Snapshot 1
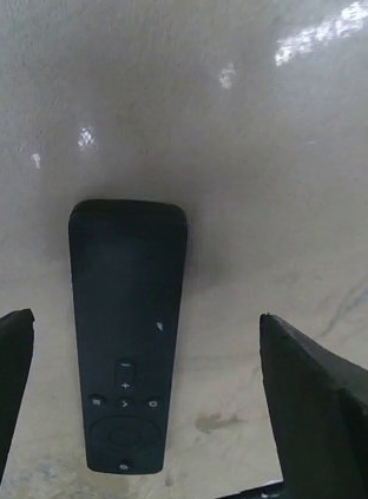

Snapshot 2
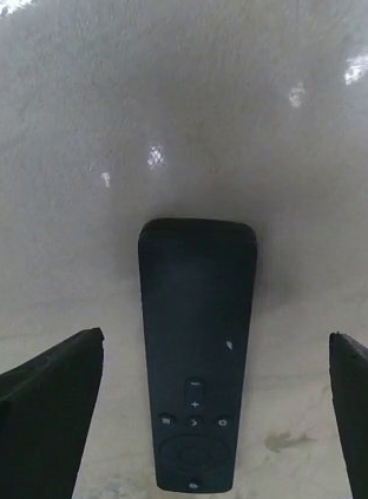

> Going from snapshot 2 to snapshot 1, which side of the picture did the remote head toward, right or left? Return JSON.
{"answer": "left"}
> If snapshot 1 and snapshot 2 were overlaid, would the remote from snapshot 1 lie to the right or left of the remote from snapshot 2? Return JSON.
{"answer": "left"}
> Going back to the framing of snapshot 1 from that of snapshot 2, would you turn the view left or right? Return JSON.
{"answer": "right"}
